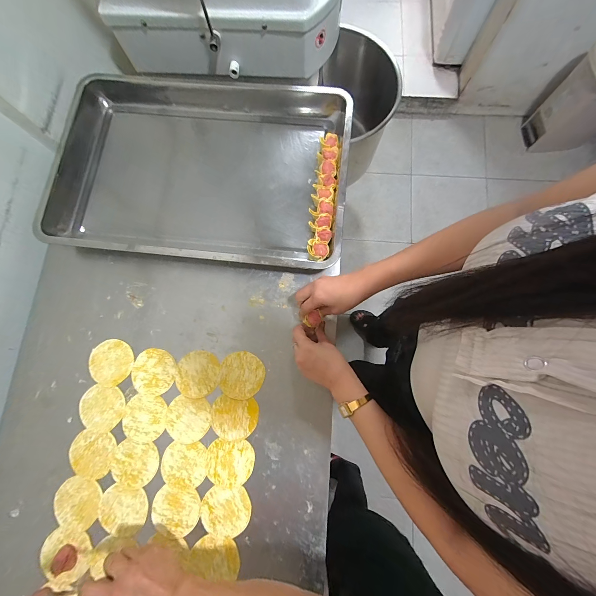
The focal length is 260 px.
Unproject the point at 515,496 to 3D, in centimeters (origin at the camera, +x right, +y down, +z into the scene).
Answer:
(12.3, 11.2, 14.8)

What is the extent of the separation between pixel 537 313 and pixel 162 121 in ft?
2.504

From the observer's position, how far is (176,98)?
57.7 cm

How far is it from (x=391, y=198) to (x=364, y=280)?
1.171m

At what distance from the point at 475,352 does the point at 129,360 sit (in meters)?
0.541

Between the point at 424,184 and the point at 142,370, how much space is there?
4.945ft

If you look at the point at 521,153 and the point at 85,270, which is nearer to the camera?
the point at 85,270

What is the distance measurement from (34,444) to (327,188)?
706mm

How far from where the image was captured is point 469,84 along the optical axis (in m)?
1.282

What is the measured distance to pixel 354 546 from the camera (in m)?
0.539

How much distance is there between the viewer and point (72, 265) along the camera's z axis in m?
0.531

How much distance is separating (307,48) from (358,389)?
0.739 meters

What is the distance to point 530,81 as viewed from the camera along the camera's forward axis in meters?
1.238

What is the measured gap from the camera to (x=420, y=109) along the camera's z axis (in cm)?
140.6

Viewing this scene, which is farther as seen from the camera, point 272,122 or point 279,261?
point 272,122

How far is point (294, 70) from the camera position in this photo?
0.638 metres

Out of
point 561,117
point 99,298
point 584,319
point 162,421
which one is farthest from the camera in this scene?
point 561,117

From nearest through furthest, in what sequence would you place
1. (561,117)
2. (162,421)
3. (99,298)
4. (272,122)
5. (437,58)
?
(162,421)
(99,298)
(272,122)
(561,117)
(437,58)

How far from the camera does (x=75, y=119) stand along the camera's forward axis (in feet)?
1.828

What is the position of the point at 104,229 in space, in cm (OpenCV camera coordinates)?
(-39.9, -14.2, 53.9)

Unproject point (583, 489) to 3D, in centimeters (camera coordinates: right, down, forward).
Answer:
(13.8, 9.3, 12.6)

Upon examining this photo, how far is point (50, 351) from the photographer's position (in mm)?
498

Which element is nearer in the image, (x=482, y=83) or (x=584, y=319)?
(x=584, y=319)
